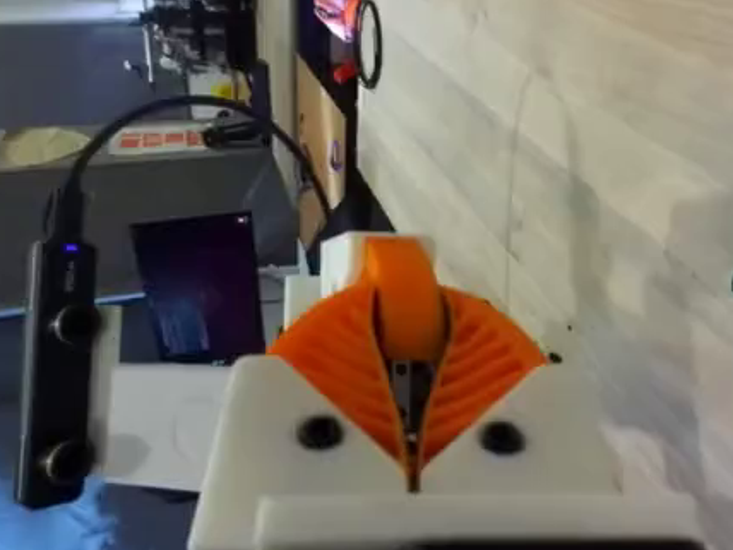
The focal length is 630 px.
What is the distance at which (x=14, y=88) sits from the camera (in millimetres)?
3516

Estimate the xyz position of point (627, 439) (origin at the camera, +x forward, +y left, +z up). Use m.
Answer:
(0.358, -0.151, -0.095)

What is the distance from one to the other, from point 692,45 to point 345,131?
3.633ft

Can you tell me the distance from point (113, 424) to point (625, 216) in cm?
28.3

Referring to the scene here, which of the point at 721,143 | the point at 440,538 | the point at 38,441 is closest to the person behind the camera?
the point at 440,538

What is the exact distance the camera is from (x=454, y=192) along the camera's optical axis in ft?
1.86

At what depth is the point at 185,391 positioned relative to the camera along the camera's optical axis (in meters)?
0.30

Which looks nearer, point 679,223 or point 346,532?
point 346,532

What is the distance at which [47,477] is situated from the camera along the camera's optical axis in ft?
0.96

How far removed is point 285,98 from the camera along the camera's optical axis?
2.02m

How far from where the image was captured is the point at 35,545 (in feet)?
6.87

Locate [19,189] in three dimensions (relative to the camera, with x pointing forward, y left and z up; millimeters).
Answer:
(2696, 1452, 361)

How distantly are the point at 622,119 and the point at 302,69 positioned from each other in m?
1.60

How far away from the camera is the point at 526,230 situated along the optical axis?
44.7 centimetres

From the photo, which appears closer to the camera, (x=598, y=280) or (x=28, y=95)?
(x=598, y=280)

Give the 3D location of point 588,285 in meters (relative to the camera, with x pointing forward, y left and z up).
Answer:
(0.380, -0.136, -0.006)

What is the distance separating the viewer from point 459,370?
158 millimetres

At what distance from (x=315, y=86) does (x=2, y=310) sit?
1855 mm

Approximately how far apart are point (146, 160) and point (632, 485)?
3.01 meters

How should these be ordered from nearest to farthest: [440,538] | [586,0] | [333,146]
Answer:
[440,538] → [586,0] → [333,146]

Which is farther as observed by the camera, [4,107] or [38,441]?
[4,107]

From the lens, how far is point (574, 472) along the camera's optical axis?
12.3cm

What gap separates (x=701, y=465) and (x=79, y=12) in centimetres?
414.7
